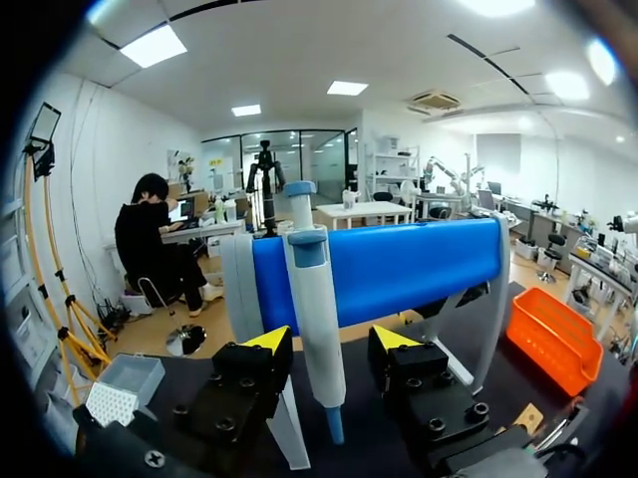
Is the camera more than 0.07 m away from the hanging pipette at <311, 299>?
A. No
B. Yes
B
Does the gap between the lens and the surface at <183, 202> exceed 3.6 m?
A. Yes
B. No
B
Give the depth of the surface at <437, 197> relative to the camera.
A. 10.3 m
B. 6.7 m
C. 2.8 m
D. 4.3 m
C
